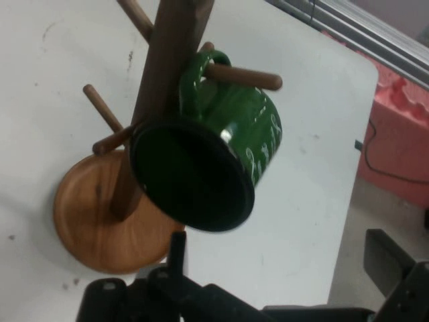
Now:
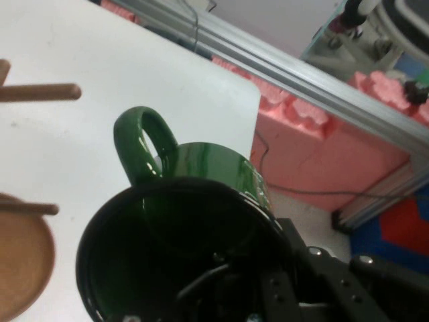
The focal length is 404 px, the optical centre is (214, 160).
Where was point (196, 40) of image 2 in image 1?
[312, 16]
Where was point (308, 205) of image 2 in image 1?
[401, 198]
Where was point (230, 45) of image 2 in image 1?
[346, 22]
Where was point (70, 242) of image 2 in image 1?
hidden
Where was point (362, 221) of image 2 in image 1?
out of view
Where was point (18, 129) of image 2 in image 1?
hidden
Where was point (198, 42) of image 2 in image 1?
[313, 18]
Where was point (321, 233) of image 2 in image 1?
[413, 228]
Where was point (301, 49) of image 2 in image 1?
[419, 31]
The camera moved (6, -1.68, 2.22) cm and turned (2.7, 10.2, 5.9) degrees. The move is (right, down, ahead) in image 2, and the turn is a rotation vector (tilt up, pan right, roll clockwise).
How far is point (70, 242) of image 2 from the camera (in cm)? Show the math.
Same point in image 1: hidden, so can't triangulate
Depth: about 48.3 cm
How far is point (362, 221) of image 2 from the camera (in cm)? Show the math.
Same point in image 1: out of view, so can't triangulate
Depth: about 141.5 cm
